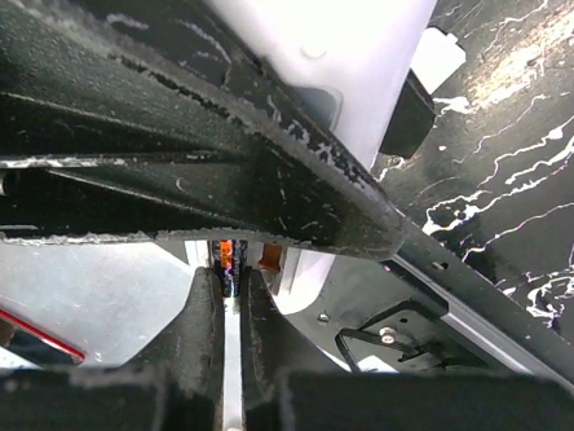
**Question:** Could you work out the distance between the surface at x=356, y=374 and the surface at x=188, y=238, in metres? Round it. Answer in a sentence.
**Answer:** I'd say 0.07 m.

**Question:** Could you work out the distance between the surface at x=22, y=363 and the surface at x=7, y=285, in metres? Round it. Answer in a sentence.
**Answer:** I'd say 0.16 m.

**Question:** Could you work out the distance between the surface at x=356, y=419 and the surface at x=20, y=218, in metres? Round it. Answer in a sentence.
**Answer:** I'd say 0.08 m.

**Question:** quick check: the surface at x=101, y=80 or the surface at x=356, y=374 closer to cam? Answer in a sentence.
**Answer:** The closer one is the surface at x=356, y=374.

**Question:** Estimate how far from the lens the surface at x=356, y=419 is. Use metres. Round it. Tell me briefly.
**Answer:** Somewhere near 0.03 m.

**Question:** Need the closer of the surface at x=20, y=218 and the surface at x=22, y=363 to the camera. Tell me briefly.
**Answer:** the surface at x=20, y=218

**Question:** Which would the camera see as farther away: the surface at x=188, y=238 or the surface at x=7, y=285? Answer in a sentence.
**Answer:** The surface at x=7, y=285 is further.

